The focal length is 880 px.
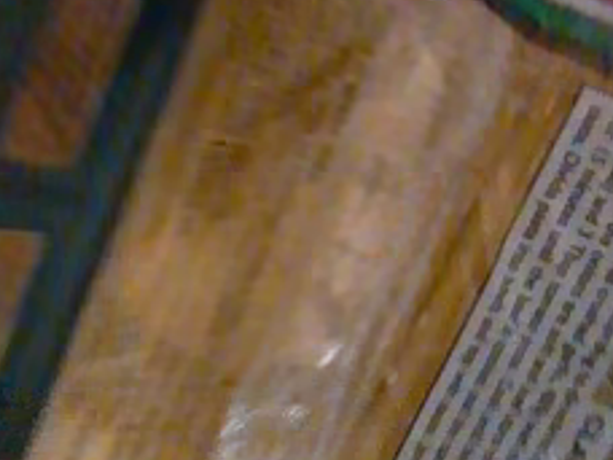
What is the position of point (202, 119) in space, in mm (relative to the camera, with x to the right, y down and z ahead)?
(-11, -12, 98)

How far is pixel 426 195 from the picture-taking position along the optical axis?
8.5 centimetres

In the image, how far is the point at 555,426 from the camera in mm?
83

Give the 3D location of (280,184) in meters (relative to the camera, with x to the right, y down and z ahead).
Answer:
(-0.003, -0.005, 0.091)

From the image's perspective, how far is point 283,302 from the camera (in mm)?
92

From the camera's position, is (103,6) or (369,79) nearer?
(369,79)

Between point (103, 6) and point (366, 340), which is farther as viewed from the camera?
point (103, 6)

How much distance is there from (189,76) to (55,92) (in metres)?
0.02

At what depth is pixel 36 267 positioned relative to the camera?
12.4cm

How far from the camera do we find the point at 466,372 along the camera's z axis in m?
0.09

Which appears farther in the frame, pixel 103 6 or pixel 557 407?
pixel 103 6

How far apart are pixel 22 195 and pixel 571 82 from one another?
0.07 meters

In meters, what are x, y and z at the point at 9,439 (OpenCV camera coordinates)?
(-0.047, 0.033, 0.136)

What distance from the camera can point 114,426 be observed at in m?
0.10

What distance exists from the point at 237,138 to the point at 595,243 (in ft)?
0.12

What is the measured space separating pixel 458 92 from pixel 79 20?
0.05 m

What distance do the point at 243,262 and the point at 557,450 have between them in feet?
0.12

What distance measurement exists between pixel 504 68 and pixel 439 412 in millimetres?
34

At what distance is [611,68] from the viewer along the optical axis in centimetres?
7.8

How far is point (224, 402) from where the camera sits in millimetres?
95

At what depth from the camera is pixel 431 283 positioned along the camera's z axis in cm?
8.5
